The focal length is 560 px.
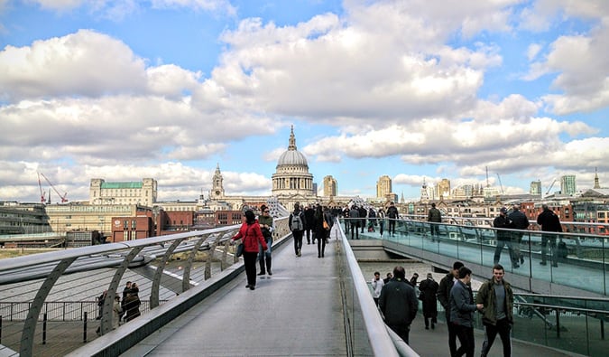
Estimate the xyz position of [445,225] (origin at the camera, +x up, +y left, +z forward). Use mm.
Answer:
(-1548, -4643, 18438)

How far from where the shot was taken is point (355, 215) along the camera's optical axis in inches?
1093

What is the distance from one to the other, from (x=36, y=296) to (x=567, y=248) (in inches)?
401

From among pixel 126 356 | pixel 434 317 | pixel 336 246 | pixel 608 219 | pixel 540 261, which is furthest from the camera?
pixel 608 219

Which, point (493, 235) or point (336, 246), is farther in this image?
point (336, 246)

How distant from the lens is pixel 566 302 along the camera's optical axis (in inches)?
467

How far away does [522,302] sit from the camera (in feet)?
43.6

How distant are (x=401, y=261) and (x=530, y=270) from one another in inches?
730

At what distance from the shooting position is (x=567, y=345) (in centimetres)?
1298

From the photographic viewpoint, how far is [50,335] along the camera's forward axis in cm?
1488

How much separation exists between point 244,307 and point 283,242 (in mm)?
14869

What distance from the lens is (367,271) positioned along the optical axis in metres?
26.9

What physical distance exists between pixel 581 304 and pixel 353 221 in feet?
54.0

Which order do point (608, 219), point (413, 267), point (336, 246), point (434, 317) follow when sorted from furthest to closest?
point (608, 219)
point (413, 267)
point (336, 246)
point (434, 317)

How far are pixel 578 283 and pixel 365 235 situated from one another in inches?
658

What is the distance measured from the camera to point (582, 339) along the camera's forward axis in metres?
12.4

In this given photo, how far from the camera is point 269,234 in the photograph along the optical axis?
42.0 ft

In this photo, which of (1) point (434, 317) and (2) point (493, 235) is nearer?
(2) point (493, 235)

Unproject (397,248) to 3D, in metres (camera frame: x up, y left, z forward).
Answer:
(-3.15, -4.21, 25.34)

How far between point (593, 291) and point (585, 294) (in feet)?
0.68

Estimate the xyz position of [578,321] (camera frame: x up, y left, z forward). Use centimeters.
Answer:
(-304, -584, 1191)

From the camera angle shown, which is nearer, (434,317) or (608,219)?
(434,317)

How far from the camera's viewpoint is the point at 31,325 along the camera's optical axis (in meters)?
4.66
